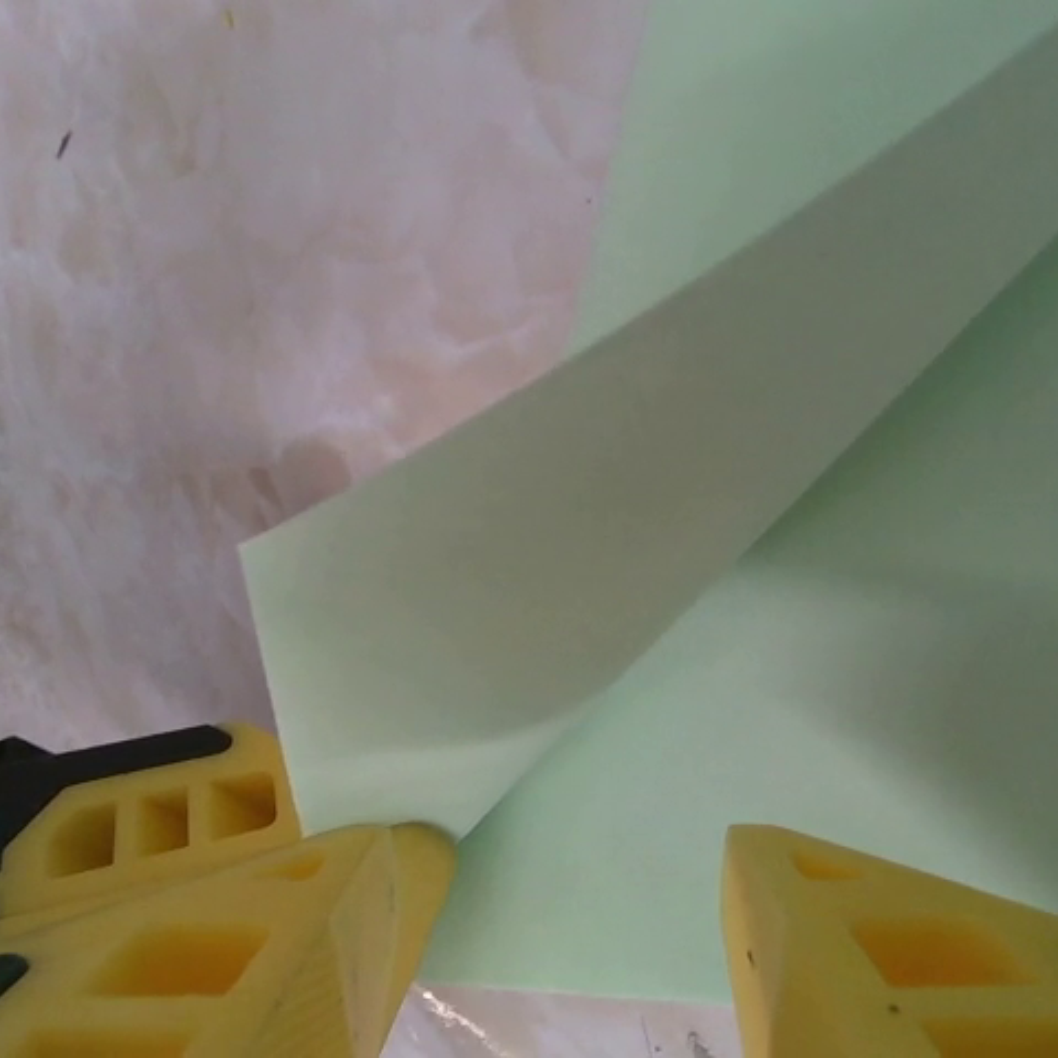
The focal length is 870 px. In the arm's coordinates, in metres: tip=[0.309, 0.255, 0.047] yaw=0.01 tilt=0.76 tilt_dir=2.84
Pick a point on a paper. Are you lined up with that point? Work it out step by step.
Paper: at (979, 671)
Where the gripper would land if lowered straight down: (730, 752)
Gap right in the image: about 0.030 m
Gap up in the image: about 0.020 m
Image right, in the arm's axes = (cos(yaw), sin(yaw)) = (cos(0.01), sin(0.01)) = (1.000, 0.010)
Image up, in the arm's axes = (-sin(yaw), cos(yaw)) = (-0.010, 1.000)
Move = gap right * image right + gap up * image up = 0.030 * (1.000, 0.010) + 0.020 * (-0.010, 1.000) = (0.030, 0.020) m
Goal = tip + move = (0.309, 0.255) + (0.030, 0.020) = (0.339, 0.275) m
Distance to move = sqrt(0.030^2 + 0.020^2) = 0.036 m
Lined up (within 0.02 m)? 0.036 >= 0.02, so no
